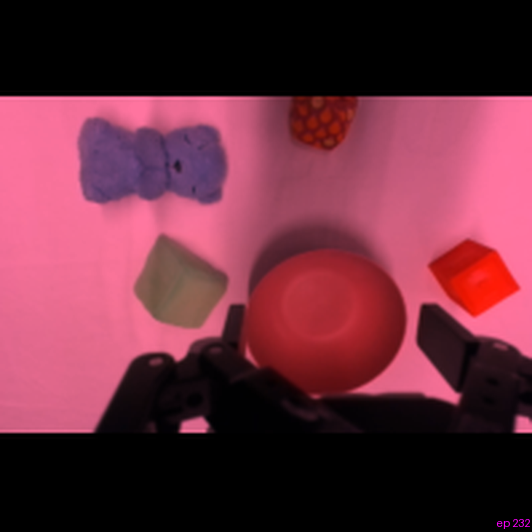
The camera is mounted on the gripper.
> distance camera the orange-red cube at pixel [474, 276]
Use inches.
It's about 13.3 inches away.
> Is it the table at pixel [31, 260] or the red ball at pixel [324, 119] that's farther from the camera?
The table, I'd say.
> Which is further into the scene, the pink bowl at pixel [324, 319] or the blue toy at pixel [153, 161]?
The pink bowl is deeper.
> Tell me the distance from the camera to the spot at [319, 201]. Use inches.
Roughly 14.7 inches.
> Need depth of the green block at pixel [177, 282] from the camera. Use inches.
14.1 inches, roughly.
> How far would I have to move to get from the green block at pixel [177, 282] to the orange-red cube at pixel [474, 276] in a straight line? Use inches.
It's about 12.6 inches.
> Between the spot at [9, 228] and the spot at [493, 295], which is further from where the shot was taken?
The spot at [9, 228] is more distant.
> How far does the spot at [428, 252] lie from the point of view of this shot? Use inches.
Maybe 15.1 inches.
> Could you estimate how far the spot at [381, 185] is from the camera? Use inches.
Its depth is about 14.4 inches.
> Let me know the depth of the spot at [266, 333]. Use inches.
Approximately 15.5 inches.
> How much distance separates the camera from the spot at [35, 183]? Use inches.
Maybe 15.0 inches.
